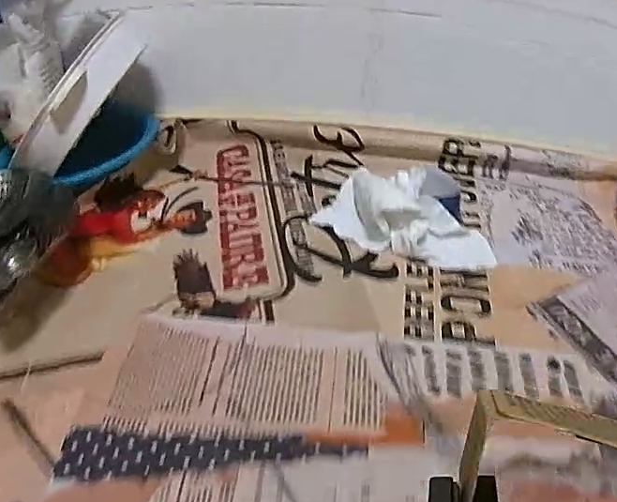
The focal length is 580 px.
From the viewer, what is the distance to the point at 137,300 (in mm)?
443

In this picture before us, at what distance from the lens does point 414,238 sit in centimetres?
46.9

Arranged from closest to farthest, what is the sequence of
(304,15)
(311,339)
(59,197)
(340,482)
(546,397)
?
(340,482) → (546,397) → (311,339) → (59,197) → (304,15)

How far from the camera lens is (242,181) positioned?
1.926ft

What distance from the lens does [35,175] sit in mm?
478

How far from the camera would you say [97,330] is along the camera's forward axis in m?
0.42

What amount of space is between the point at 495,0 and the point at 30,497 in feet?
1.87

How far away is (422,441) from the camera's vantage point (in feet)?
1.09

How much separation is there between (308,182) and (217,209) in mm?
99

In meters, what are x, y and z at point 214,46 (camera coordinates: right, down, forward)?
(-0.110, -0.219, 0.593)

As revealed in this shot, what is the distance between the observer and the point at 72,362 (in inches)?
15.40

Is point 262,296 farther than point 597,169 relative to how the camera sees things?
No

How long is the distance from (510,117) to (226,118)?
0.31m

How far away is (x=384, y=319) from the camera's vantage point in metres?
0.42

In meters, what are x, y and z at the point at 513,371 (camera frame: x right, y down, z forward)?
(0.142, 0.083, 0.379)

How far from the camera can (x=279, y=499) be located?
304 millimetres

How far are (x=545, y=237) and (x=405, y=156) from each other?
7.06 inches

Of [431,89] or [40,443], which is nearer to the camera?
[40,443]

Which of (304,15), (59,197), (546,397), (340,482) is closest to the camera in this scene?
(340,482)

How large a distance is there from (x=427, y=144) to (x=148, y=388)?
1.265ft

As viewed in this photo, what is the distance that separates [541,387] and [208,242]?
301mm

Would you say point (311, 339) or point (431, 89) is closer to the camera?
point (311, 339)

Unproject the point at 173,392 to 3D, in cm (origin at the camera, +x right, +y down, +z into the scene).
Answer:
(-9.2, 8.9, 36.9)
